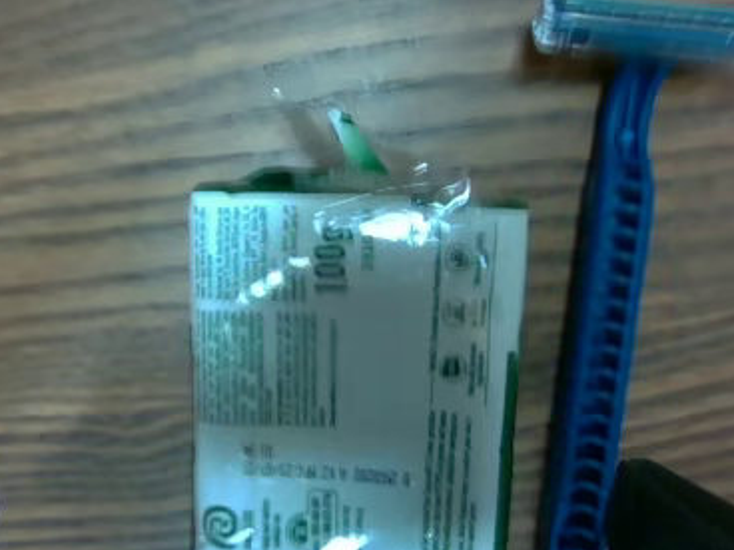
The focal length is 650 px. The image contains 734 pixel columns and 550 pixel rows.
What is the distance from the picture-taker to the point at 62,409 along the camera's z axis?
13.5cm

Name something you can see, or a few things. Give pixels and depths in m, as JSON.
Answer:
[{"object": "blue razor", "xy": [623, 321], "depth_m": 0.128}]

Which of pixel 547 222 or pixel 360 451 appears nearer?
pixel 360 451

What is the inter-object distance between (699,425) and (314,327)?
3.36 inches

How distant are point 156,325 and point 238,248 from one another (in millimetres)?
40

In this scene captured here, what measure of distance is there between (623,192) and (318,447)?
0.075 metres

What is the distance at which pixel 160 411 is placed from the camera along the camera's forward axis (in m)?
0.135

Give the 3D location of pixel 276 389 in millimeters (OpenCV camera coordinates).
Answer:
(-15, 19, 108)

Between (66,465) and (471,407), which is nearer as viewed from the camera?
(471,407)

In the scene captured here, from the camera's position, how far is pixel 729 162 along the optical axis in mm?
136

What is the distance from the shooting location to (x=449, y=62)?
133 mm

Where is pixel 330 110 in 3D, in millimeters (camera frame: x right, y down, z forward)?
(-8, -34, 132)

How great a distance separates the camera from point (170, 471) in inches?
5.38

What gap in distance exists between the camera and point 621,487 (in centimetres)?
9.6

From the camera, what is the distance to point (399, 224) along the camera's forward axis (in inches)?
4.16

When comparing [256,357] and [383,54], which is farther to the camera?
[383,54]

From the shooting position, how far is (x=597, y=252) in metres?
0.127

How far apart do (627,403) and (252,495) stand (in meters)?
0.079
